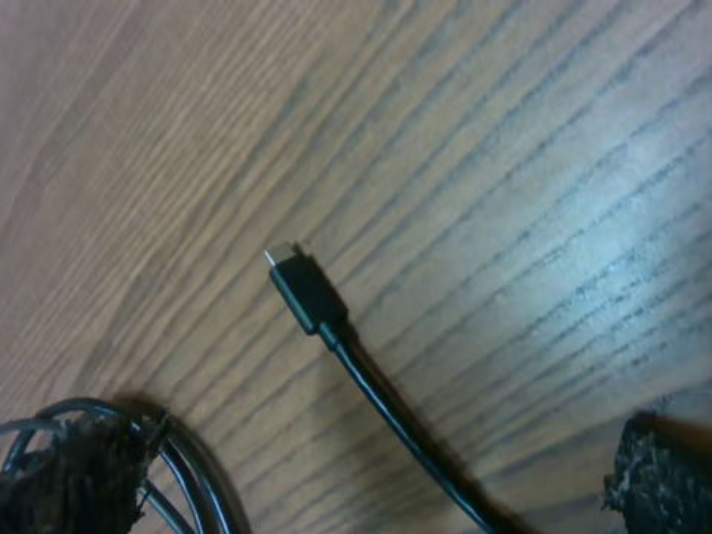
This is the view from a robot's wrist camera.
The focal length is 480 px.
How far is point (346, 493) from where the picture was taken (inches)? Digits only.

5.4

Estimate how far from the lens point (178, 109) is. Give it in inches. Digits only.

7.2

How far does point (416, 306) lie from the point of view of this shot (inches)? Digits only.

4.9

Identify the one closer to the camera: point (586, 79) or point (402, 92).

point (586, 79)

Farther one, point (392, 444) or point (663, 402)?

point (392, 444)

In three-dimensional space, how far apart are point (346, 493) and point (402, 92) (inches)? Digits only.

4.4

